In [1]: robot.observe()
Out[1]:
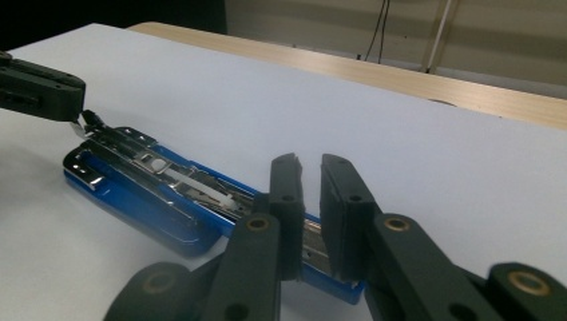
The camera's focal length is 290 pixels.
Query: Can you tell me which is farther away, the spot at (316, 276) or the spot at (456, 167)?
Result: the spot at (456, 167)
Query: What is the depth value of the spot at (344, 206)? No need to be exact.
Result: ~7 cm
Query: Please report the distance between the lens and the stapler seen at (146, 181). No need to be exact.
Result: ~17 cm
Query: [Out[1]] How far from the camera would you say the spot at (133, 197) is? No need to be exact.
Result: ~18 cm
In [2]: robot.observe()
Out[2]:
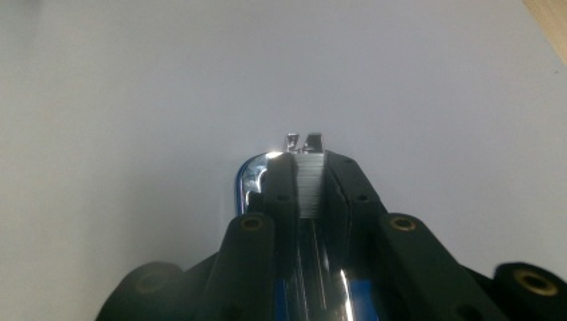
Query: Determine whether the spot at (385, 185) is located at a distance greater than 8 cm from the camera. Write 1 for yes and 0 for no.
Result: 1
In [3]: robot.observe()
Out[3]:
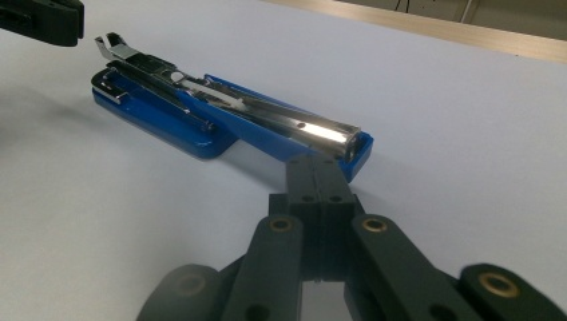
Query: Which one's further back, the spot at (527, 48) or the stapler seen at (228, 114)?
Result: the spot at (527, 48)
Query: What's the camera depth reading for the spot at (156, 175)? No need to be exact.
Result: ~17 cm
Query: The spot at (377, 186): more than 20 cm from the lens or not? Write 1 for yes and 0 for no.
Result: 0
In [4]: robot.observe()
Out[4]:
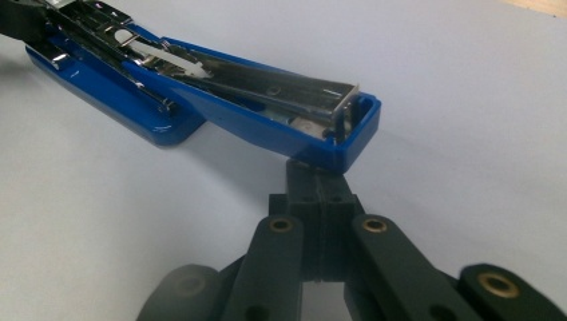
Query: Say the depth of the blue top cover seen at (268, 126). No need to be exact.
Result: ~8 cm
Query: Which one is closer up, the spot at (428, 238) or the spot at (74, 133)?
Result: the spot at (428, 238)
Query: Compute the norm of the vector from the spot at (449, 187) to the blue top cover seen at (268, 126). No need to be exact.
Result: ~9 cm
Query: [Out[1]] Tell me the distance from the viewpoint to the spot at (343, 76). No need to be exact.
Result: ~35 cm
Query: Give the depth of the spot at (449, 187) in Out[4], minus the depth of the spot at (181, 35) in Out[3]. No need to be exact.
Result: -18 cm
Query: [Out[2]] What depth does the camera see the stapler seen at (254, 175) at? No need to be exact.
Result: ~12 cm
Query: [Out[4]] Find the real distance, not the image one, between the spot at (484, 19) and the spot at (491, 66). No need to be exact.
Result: ~5 cm
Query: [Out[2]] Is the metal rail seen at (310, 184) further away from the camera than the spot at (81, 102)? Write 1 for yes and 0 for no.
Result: 0
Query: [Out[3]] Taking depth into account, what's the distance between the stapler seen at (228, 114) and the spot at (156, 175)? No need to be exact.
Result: ~6 cm
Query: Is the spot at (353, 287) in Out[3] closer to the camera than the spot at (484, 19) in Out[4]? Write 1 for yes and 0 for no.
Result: 1
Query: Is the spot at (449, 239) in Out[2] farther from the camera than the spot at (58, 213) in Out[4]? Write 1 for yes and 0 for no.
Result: 1
